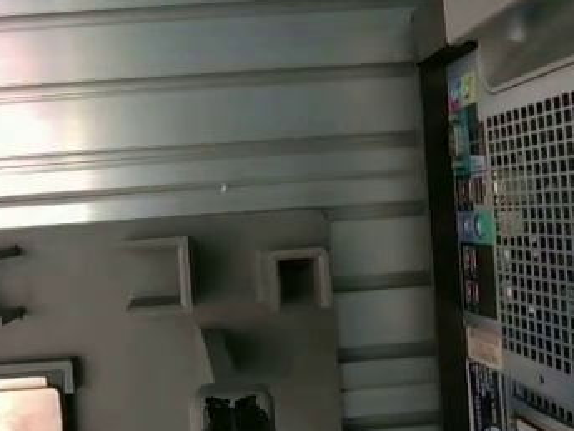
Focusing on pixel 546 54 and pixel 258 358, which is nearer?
pixel 546 54

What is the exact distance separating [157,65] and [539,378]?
0.800ft

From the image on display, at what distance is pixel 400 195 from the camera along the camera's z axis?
15.04 inches

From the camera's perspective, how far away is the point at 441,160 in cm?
36.6

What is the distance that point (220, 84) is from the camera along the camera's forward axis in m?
0.366

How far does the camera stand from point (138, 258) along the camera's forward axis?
1.157ft

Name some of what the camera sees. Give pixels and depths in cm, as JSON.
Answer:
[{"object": "dotted perforated grille", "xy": [551, 230], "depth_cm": 28.7}, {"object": "grey moulded tray", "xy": [120, 348], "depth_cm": 35.1}, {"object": "cpu", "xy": [22, 423], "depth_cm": 32.9}, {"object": "desk", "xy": [137, 15], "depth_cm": 35.9}]

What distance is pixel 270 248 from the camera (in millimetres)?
366

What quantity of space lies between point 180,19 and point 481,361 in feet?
0.797

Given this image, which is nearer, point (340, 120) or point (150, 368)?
point (150, 368)

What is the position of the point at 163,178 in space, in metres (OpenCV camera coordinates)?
(-0.069, -0.020, 0.361)

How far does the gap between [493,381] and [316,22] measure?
21.9 centimetres

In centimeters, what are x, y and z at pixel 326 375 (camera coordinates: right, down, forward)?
(2.1, 8.8, 37.1)

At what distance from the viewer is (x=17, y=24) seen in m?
0.348

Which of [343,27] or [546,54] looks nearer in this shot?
[546,54]

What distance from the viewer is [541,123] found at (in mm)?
286

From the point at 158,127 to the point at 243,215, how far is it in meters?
0.068

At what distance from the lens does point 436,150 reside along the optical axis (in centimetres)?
36.6
